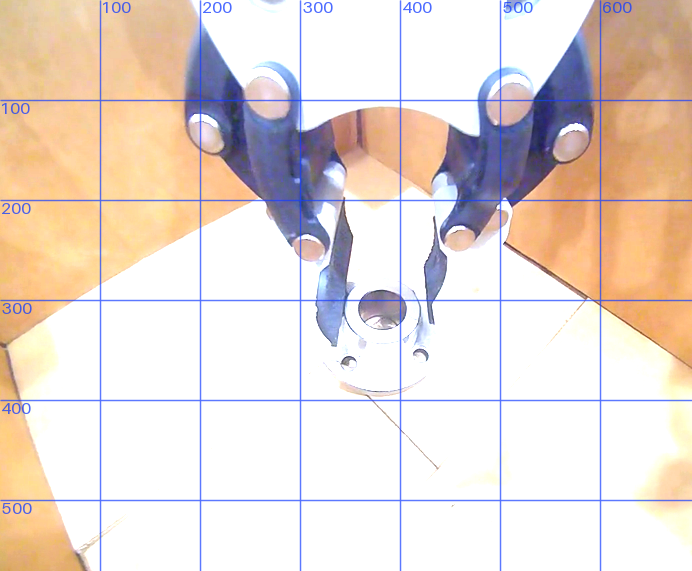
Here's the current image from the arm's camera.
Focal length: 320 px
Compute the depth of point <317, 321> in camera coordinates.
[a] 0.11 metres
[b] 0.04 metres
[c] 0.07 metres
a
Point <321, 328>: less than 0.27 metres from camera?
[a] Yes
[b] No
a
